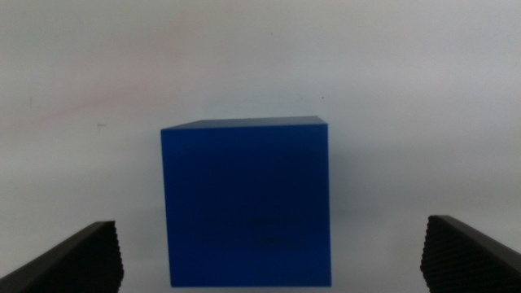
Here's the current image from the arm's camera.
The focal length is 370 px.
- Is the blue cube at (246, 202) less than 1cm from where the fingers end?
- no
